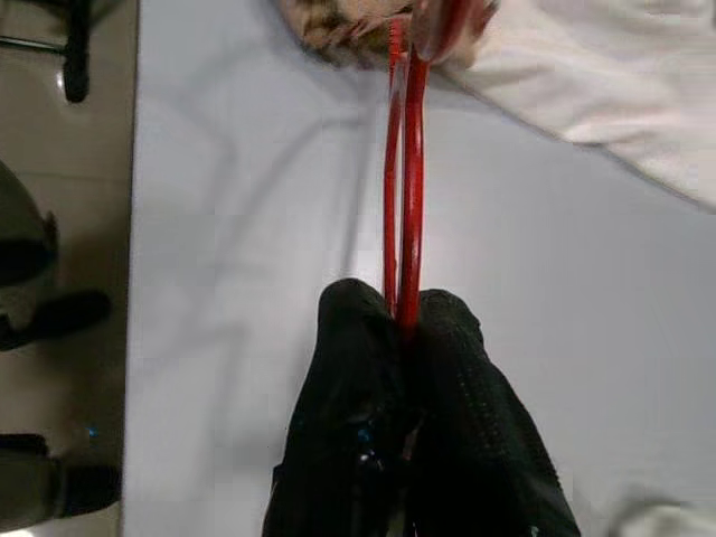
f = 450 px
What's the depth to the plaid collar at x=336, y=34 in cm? It's roughly 22 centimeters from the lens.
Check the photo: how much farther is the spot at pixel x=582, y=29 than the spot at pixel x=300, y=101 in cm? I'd say 13 centimeters.
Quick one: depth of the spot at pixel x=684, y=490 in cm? I'd estimate 19 centimeters.
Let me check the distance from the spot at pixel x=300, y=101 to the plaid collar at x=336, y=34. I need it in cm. About 5 centimeters.
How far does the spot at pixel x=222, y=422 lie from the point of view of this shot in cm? 13 centimeters, roughly.
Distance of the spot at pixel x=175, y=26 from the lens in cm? Approximately 18 centimeters.
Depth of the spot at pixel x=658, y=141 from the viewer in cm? It's 30 centimeters away.
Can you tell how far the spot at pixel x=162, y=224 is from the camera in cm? Around 15 centimeters.
